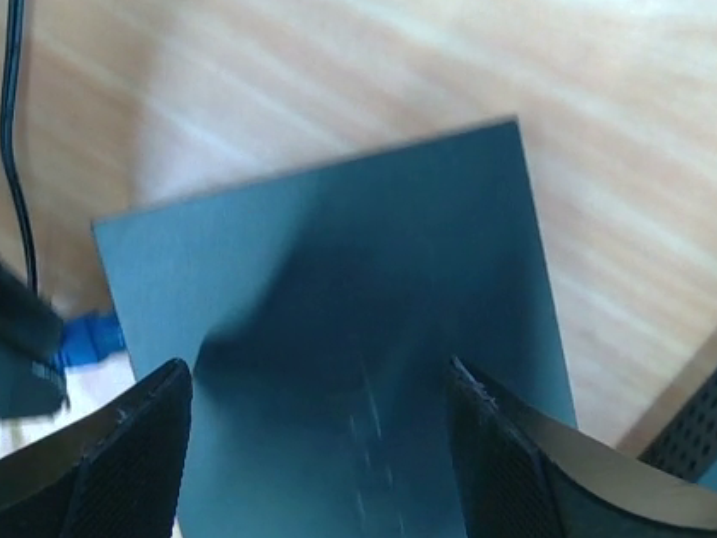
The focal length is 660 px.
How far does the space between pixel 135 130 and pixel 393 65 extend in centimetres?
6.9

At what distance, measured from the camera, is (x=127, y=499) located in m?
0.10

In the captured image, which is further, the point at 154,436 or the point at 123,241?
the point at 123,241

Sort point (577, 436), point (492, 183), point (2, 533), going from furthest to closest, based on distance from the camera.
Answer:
1. point (492, 183)
2. point (577, 436)
3. point (2, 533)

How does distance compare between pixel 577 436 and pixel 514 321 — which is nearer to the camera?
pixel 577 436

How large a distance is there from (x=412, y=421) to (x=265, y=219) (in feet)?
0.19

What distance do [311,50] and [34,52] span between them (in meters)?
0.07

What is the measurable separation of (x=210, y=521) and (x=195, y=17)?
126 millimetres

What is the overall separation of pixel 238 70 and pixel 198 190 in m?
0.03

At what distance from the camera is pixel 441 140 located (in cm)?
14.5

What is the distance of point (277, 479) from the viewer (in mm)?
156

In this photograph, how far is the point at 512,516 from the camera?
0.10 m

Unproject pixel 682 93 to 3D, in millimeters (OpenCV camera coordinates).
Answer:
(79, -43, 166)

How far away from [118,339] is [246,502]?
0.05 meters

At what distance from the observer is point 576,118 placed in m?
0.17

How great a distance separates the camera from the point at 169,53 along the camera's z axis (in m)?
0.17

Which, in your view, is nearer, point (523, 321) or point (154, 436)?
point (154, 436)

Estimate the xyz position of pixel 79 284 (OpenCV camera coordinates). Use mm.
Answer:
(-77, 4, 177)

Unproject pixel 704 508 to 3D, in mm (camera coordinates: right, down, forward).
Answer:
(37, 26, 72)

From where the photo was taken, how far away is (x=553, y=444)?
3.79 inches

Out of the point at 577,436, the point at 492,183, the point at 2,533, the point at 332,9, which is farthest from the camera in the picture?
the point at 332,9

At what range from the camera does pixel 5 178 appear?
0.570ft

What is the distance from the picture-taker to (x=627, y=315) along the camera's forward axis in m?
0.17
